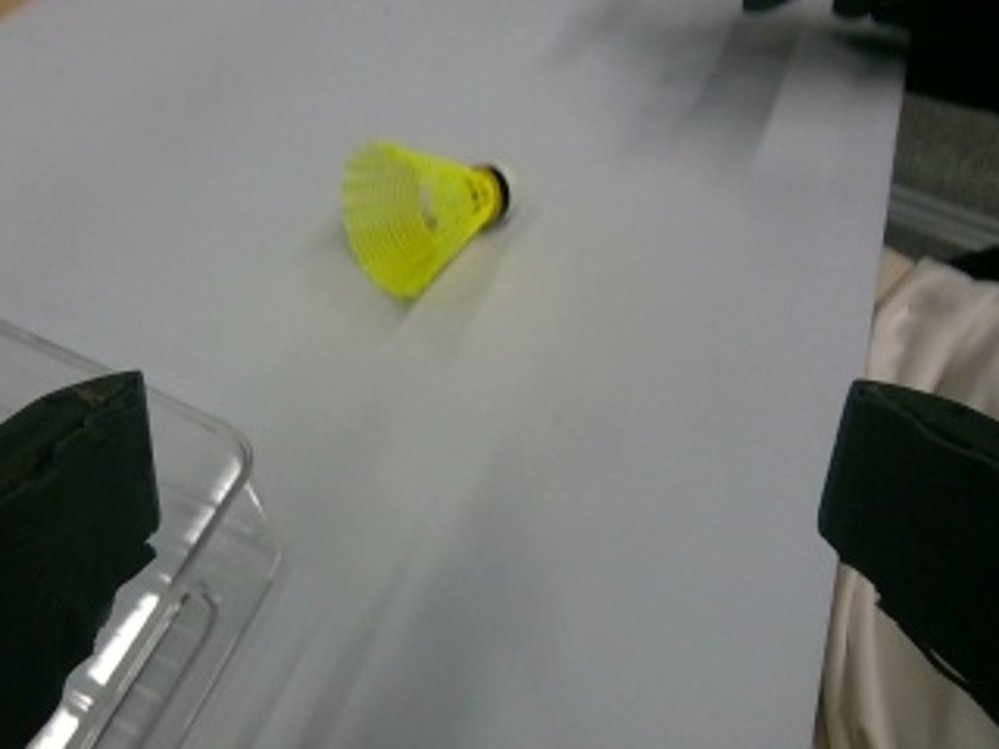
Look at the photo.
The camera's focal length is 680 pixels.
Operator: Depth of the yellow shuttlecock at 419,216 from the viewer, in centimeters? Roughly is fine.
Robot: 30 cm.
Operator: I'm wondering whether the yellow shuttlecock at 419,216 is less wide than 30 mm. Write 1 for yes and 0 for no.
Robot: 0
